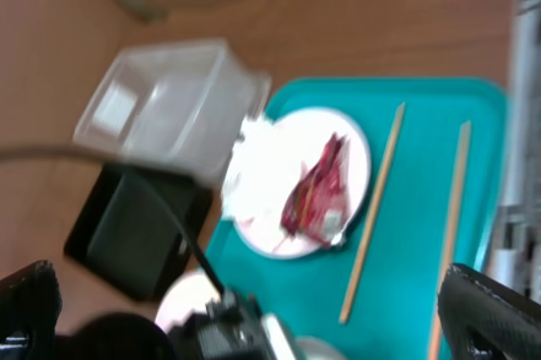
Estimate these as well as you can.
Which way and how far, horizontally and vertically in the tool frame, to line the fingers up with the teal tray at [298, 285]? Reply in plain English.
To line the gripper up with the teal tray at [298, 285] in its own frame, it should move 5.3 cm to the right and 24.9 cm down.
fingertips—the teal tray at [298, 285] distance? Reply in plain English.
roughly 35.6 cm
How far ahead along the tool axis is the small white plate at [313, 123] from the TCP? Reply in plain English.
39.2 cm forward.
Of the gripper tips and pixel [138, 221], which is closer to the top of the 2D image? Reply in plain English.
Pixel [138, 221] is nearer the top of the 2D image than the gripper tips.
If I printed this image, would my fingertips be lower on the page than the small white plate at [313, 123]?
Yes.
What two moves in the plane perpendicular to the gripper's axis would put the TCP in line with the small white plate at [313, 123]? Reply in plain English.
You'd move 7.9 cm to the right and 12.0 cm down.
